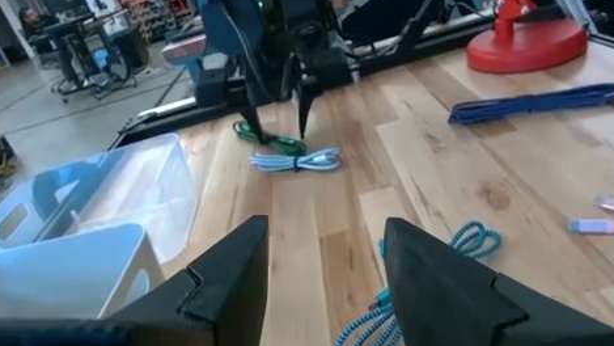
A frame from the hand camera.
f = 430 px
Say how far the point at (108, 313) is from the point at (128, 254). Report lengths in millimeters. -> 92 millimeters
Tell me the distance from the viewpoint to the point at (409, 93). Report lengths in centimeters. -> 60.1 centimeters
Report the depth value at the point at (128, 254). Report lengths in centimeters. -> 33.0 centimeters
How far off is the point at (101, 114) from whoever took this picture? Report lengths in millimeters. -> 4409 millimeters
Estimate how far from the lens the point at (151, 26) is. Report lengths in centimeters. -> 532.2 centimeters
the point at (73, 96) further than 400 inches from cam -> no
